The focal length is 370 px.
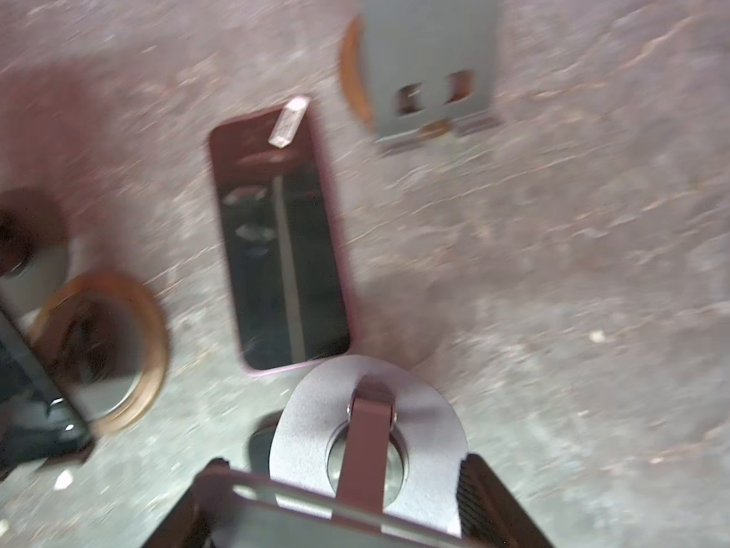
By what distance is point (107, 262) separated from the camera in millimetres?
233

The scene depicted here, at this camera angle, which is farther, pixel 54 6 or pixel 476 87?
pixel 54 6

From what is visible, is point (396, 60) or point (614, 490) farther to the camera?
point (614, 490)

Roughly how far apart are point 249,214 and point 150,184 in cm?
7.6

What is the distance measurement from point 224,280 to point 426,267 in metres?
0.124

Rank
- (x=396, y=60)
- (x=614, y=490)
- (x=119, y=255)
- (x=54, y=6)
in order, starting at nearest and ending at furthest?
(x=396, y=60) < (x=614, y=490) < (x=119, y=255) < (x=54, y=6)

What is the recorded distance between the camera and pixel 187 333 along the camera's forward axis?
0.744ft

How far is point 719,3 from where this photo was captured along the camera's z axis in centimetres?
23.5

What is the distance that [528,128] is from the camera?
23.2 cm

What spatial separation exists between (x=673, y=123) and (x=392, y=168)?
16.3 cm

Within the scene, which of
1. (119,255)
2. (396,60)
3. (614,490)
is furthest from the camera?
(119,255)

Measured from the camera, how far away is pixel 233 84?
24.2cm

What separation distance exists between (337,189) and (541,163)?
122 mm

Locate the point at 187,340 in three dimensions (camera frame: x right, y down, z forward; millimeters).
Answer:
(-111, 38, 226)

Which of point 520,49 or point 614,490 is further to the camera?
point 520,49

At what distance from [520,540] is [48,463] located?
20.3cm

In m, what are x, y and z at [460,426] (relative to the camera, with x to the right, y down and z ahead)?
(0.040, 0.061, 0.165)

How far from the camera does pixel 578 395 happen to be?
216 mm

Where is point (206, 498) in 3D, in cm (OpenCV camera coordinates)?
(-3.0, 3.9, 7.0)

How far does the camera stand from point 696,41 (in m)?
0.233

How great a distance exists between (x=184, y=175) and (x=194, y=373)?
119mm

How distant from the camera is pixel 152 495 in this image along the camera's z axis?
0.714 feet

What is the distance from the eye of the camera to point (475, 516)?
7.6 cm
